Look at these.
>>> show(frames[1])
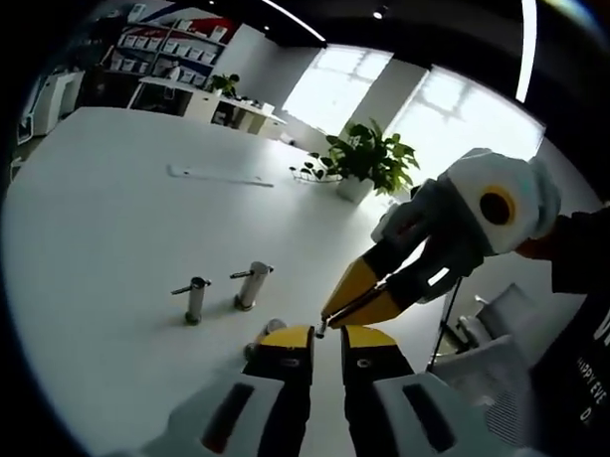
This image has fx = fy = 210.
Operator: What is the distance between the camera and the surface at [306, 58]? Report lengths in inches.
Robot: The camera is 136.0 inches from the surface at [306, 58].
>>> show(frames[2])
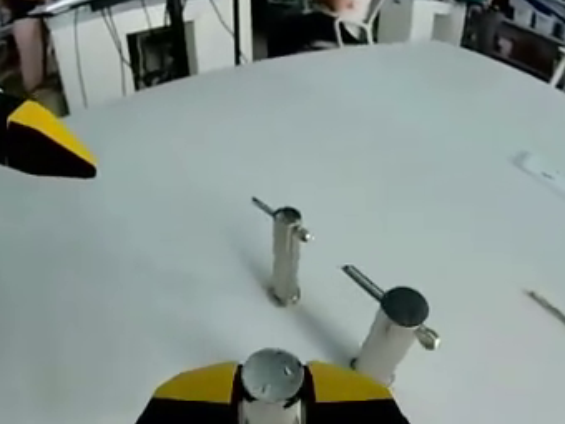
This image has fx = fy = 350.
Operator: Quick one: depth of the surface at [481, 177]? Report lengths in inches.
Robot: Approximately 12.3 inches.
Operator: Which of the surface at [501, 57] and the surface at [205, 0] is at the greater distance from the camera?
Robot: The surface at [501, 57].
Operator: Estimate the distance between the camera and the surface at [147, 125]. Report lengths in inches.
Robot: Its depth is about 14.8 inches.
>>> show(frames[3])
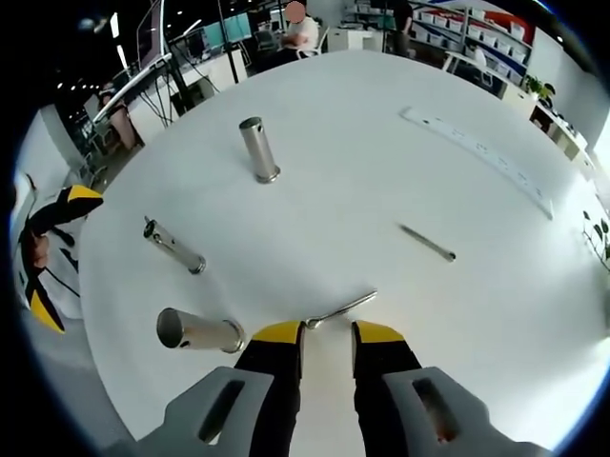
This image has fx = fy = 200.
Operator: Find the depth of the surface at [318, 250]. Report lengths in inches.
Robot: Around 5.9 inches.
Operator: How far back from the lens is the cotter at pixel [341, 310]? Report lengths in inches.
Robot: It's 5.0 inches away.
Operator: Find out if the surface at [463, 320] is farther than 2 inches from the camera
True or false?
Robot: true
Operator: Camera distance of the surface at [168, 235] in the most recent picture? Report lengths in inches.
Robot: Estimated at 4.3 inches.
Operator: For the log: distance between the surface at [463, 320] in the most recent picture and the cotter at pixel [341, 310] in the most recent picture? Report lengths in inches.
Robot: It's about 3.8 inches.
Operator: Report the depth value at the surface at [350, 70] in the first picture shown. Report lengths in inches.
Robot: It's 112.2 inches away.
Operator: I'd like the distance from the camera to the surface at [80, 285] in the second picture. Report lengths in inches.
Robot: 7.9 inches, roughly.
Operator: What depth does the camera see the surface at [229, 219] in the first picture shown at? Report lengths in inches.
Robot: Depth: 14.3 inches.
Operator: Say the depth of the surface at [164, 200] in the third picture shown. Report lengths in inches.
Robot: Close to 7.8 inches.
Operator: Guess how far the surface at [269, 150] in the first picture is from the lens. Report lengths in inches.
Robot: Close to 36.4 inches.
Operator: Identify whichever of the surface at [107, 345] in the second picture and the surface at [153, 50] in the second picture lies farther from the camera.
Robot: Farther: the surface at [153, 50] in the second picture
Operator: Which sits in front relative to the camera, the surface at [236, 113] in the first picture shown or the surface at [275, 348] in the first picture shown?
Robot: The surface at [275, 348] in the first picture shown is in front.
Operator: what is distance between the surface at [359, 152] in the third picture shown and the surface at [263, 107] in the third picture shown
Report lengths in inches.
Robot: Approximately 7.8 inches.
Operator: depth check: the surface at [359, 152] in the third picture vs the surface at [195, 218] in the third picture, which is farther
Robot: The farther one is the surface at [359, 152] in the third picture.
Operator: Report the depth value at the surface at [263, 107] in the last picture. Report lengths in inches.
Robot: That's 11.2 inches.
